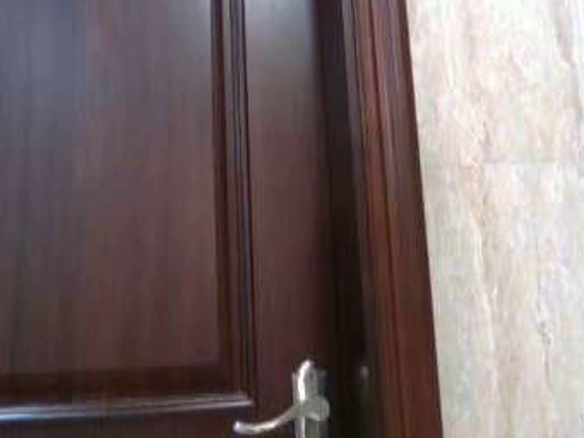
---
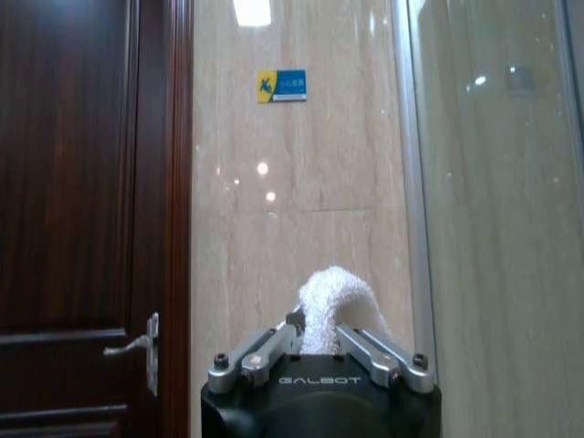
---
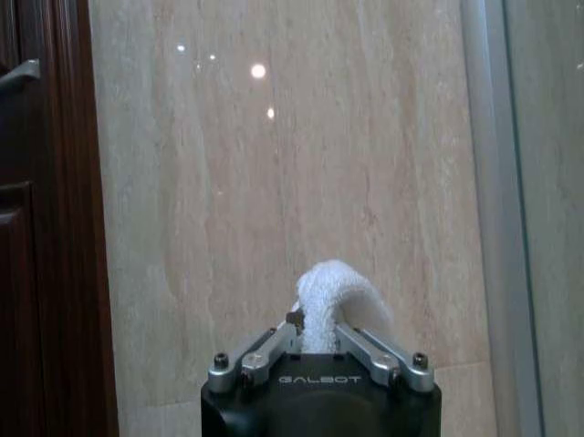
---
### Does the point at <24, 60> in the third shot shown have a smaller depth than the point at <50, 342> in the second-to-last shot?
Yes.

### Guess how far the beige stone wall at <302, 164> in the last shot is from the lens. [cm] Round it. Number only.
38

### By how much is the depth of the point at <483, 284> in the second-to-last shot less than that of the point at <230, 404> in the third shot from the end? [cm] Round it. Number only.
20

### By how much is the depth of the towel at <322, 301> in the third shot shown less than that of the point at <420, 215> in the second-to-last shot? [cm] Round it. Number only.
49

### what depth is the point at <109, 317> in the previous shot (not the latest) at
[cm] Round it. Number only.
74

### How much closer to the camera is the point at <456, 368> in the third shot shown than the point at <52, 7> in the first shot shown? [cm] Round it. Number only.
38

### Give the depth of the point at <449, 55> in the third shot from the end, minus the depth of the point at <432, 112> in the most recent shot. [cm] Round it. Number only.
35

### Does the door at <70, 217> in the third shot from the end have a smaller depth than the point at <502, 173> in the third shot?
No.

